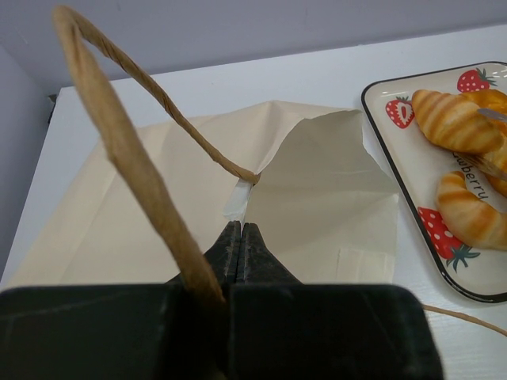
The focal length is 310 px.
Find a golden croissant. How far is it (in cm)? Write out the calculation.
Position in the image: (449, 120)
Edge pixels: (452, 150), (461, 96)
Span in pixels = √((461 - 452)² + (150 - 96)²) = 55 px
Physical span ≈ 7.1 cm
Depth = focal length × physical span / span in pixels = 310 × 7.1 / 55 = 40.0 cm
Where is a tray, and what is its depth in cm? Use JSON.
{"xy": [476, 272], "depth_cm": 35.6}
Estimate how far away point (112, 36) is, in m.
0.53
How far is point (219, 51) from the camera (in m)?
0.57
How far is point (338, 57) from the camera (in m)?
0.57
